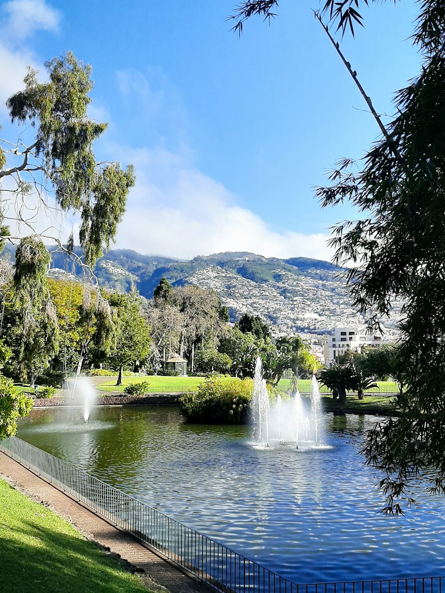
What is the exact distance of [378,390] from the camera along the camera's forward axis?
213ft

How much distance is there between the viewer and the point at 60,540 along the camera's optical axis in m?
12.1

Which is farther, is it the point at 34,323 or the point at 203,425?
the point at 203,425

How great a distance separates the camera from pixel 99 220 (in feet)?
77.1

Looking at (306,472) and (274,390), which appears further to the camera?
(274,390)

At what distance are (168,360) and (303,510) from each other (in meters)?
61.4

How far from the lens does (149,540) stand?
1328cm

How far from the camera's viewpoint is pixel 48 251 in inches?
907

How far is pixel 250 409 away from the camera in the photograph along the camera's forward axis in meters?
38.8

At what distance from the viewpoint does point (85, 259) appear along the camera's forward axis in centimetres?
2399

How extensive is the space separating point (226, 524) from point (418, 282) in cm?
1074

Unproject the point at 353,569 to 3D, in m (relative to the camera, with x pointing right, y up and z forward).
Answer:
(2.81, -5.86, 12.73)

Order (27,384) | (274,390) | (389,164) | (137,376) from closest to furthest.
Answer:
1. (389,164)
2. (274,390)
3. (27,384)
4. (137,376)

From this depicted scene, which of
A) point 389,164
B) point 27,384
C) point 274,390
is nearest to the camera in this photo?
point 389,164

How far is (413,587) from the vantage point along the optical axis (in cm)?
1193

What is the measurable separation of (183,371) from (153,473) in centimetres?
5458

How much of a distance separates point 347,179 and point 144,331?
2200 inches

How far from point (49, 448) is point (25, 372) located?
12.2m

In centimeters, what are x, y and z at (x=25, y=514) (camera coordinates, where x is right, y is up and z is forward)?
(-447, -496, 1344)

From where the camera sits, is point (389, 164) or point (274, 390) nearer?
point (389, 164)

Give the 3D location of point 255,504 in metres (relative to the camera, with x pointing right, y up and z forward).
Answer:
(0.98, -6.26, 17.81)

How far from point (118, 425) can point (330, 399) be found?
70.4 ft

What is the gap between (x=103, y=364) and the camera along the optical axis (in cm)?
6998
